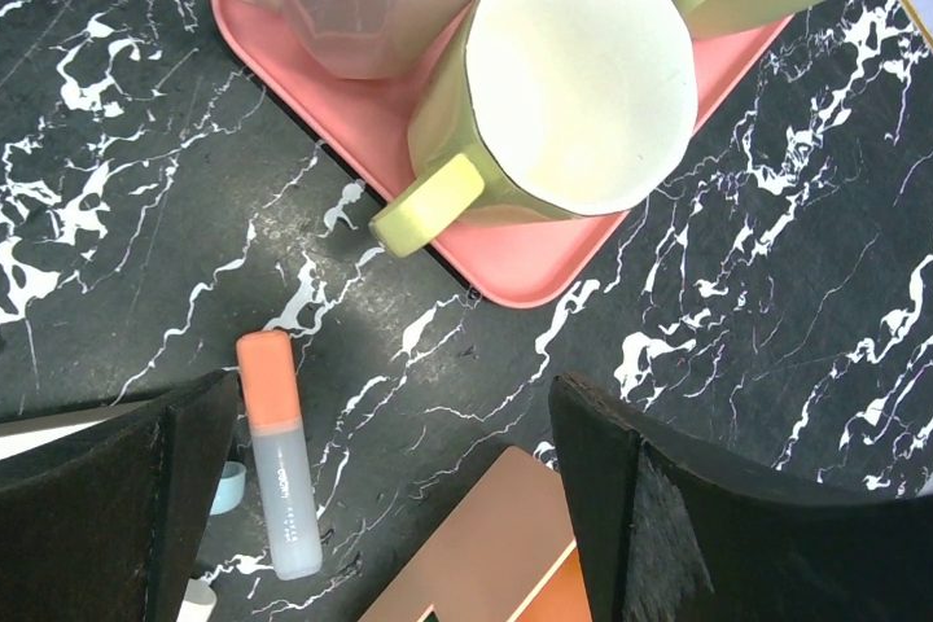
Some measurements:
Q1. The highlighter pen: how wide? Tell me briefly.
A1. 2.3 centimetres wide.

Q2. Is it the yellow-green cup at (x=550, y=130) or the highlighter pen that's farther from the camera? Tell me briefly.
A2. The highlighter pen.

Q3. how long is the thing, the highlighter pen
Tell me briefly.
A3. About 11.7 centimetres, I think.

